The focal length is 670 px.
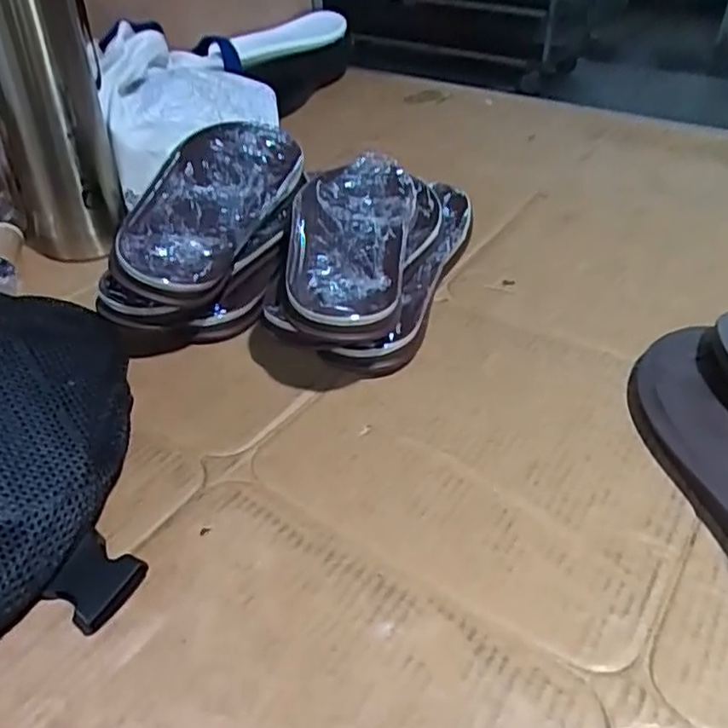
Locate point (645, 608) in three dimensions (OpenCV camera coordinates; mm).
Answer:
(138, 119, 326)

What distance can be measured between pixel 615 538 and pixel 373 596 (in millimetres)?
134

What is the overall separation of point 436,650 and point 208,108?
1.735ft

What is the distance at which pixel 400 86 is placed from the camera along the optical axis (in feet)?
3.063

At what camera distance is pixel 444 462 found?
1.333 ft

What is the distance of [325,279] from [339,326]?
0.045 metres

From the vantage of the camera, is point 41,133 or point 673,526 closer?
point 673,526

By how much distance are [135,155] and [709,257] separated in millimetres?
520

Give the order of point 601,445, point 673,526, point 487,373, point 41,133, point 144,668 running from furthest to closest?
point 41,133 → point 487,373 → point 601,445 → point 673,526 → point 144,668

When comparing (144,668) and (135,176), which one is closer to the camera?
(144,668)

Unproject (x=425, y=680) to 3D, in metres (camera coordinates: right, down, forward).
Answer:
(0.028, 0.143, 0.301)

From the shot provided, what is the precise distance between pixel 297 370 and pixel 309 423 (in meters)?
0.047

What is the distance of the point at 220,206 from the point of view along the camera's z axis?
1.757 ft

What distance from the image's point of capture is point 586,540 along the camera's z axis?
0.360 meters

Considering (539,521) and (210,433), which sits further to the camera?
(210,433)

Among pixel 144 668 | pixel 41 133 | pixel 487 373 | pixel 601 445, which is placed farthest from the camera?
pixel 41 133

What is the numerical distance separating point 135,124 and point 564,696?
0.590 meters

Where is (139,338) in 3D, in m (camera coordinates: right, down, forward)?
(-0.158, -0.018, 0.469)

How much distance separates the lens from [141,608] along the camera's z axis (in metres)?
0.329

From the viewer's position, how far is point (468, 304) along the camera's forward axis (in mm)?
543

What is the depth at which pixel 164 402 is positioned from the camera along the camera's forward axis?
0.445m

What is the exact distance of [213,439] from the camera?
1.374 ft

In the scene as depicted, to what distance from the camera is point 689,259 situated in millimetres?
602
